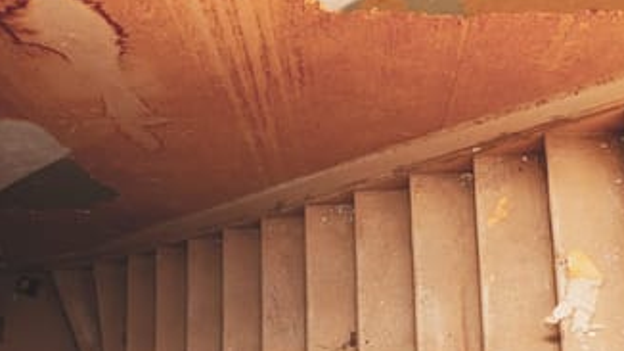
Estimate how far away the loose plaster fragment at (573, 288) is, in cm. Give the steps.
Edges: (587, 255), (568, 331)
Actual span ≈ 23.9 cm
Span in pixels = √((587 − 568)² + (331 − 255)²) = 78 px
Focal length ≈ 820 px
Depth = focal length × actual span ÷ span in pixels = 820 × 23.9 ÷ 78 = 251.3 cm
